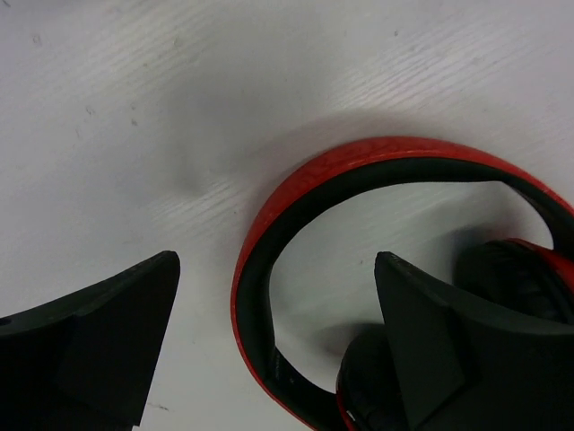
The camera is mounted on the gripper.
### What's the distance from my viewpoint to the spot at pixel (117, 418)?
0.097 m

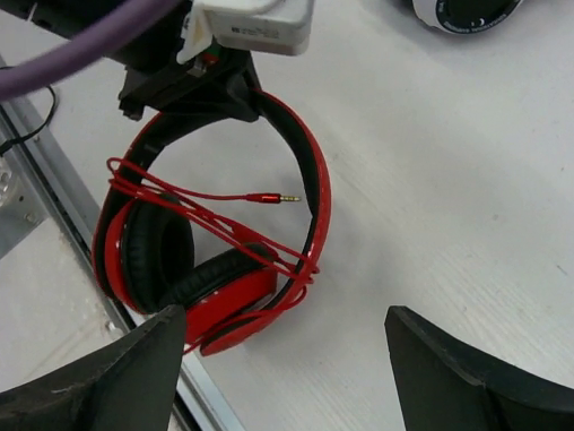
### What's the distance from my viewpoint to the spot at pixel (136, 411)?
0.097 m

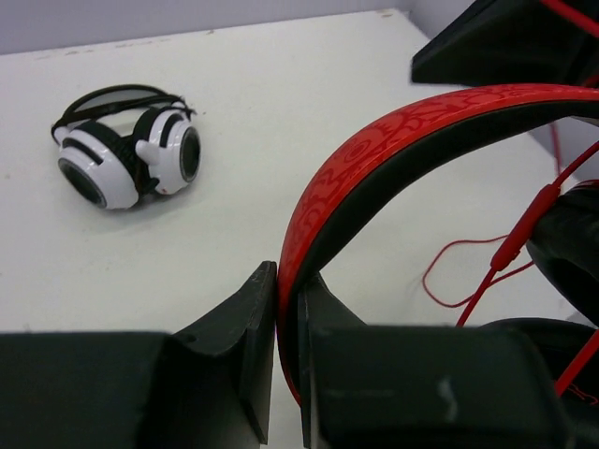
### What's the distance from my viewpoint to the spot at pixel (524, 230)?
0.152 m

